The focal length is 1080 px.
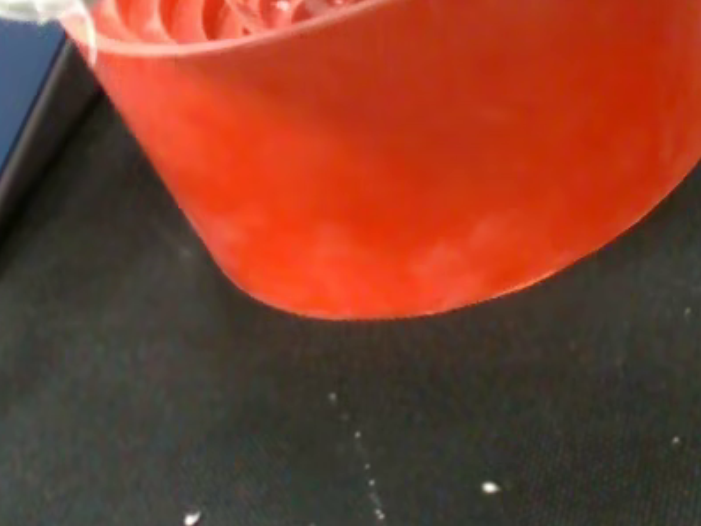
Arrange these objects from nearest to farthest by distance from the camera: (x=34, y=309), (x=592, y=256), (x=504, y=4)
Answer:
1. (x=504, y=4)
2. (x=592, y=256)
3. (x=34, y=309)

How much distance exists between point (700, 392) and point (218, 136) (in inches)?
2.76

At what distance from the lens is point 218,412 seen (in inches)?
6.27

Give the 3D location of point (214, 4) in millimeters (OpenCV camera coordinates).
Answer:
(-22, -41, 172)

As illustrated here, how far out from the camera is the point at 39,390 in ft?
0.581

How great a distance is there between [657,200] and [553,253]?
0.055ft

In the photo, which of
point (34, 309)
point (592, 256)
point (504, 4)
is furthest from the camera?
point (34, 309)

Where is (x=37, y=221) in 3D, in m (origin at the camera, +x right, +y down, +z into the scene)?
(-0.062, -0.008, 0.212)

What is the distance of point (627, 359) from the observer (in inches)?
5.53

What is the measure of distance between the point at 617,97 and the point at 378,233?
0.118ft

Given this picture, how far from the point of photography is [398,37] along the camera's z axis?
0.128 m

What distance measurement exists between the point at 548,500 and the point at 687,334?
0.029 metres

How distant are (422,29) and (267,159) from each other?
0.030m

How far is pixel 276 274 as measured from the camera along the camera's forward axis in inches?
6.55

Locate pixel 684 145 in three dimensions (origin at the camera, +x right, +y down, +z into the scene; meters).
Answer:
(0.047, -0.016, 0.155)

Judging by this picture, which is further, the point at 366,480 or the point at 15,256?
the point at 15,256

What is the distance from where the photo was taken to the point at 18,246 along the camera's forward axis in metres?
0.208

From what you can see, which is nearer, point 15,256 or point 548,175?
point 548,175

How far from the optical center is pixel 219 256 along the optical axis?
178 millimetres

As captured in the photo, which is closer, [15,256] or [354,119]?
[354,119]

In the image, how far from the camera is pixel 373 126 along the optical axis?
5.39 inches

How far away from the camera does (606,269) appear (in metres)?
0.152

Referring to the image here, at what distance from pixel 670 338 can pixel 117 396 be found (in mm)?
84
